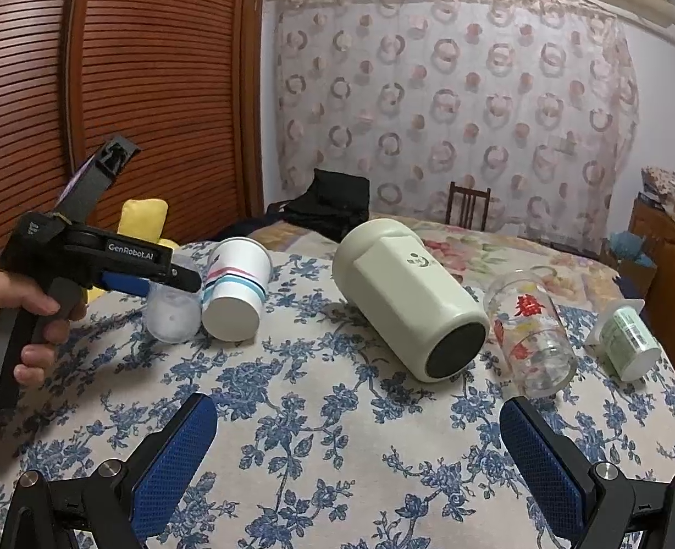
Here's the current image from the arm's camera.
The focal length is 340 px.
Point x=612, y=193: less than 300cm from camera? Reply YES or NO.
YES.
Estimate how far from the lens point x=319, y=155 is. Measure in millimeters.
That's 2152mm.
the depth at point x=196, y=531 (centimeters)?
I'd say 13.7cm.
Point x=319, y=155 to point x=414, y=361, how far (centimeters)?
Around 211.1cm.
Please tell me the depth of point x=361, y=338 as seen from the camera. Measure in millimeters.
292mm from the camera.
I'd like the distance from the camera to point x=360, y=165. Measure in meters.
The camera is 2.086m from point x=360, y=165.
